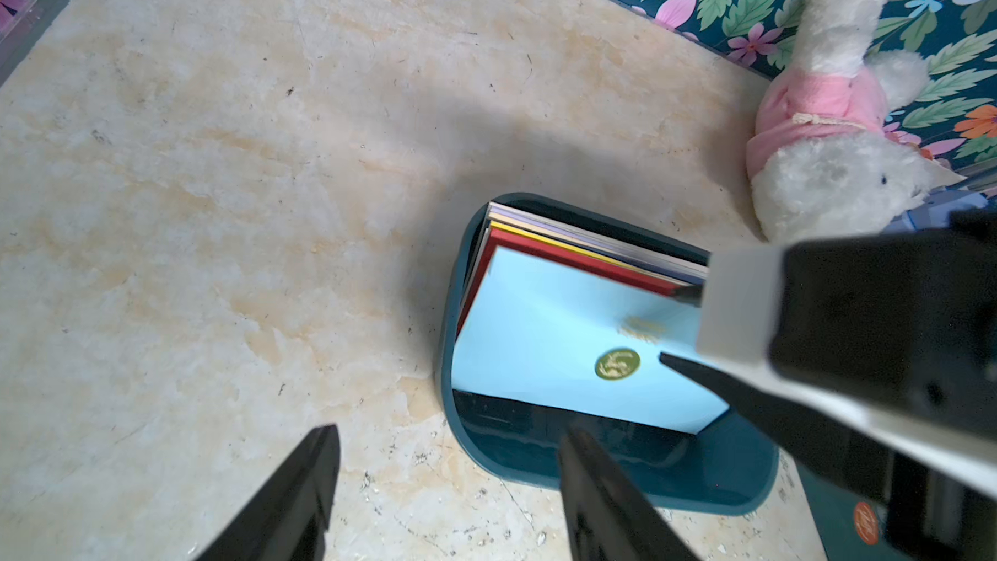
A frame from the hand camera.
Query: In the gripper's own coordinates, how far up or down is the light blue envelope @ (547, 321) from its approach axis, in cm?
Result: down 4.5 centimeters
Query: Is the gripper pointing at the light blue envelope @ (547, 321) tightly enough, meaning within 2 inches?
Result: nope
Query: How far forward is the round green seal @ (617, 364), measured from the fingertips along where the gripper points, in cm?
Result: 10.7 centimeters
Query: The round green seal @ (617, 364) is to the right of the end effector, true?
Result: yep
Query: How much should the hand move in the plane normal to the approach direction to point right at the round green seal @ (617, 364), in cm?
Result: right 10.0 centimeters, down 8.2 centimeters
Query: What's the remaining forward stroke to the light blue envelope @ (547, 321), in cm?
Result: 10.1 centimeters
